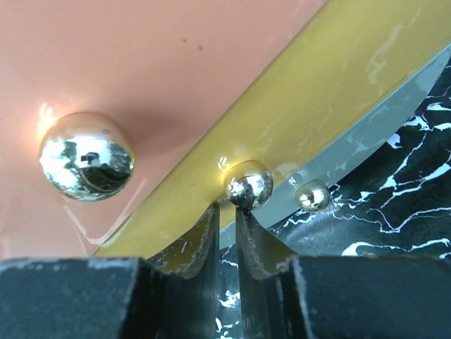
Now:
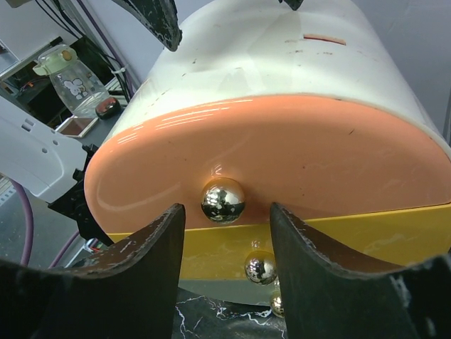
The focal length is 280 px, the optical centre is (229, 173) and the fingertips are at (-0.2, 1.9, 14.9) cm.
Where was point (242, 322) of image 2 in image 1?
[293, 230]
